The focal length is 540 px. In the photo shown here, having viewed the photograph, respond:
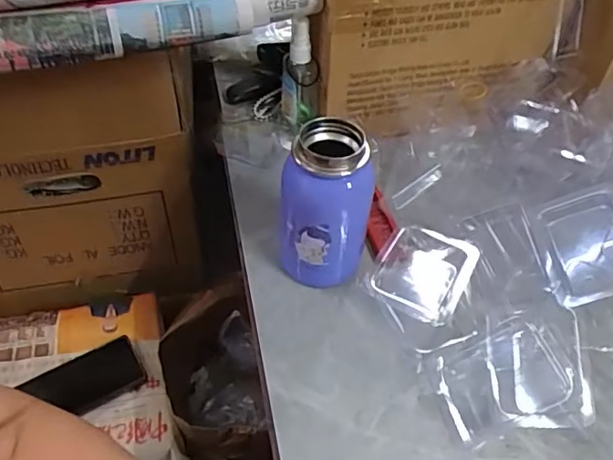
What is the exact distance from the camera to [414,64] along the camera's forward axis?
59.7 centimetres

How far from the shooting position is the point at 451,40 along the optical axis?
1.929 feet

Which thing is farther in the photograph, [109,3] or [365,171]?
[109,3]

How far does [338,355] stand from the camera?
447 millimetres

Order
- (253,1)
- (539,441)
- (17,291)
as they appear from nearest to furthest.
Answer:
(539,441) < (253,1) < (17,291)

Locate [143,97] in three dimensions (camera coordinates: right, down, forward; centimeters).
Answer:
(-18.3, -14.9, 61.3)

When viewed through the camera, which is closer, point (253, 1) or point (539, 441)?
point (539, 441)

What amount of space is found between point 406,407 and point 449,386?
0.040 metres

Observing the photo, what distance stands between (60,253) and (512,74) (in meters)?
0.637

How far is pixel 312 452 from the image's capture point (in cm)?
39.1

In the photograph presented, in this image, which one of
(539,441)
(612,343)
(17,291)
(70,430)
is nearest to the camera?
(70,430)

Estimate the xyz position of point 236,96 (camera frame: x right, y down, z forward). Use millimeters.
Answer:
(-90, -172, 702)

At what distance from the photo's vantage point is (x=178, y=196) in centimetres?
74.1

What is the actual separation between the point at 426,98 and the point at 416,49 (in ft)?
0.208

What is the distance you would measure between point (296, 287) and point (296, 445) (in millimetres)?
142

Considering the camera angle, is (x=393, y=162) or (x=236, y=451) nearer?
(x=393, y=162)

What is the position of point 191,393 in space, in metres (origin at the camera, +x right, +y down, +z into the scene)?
(-0.178, 0.252, 0.837)

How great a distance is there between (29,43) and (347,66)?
300mm

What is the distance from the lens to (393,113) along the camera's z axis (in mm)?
628

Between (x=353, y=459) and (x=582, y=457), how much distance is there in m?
0.167

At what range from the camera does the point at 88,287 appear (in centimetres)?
82.7

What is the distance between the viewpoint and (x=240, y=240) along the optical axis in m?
0.547

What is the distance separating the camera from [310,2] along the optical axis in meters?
0.536
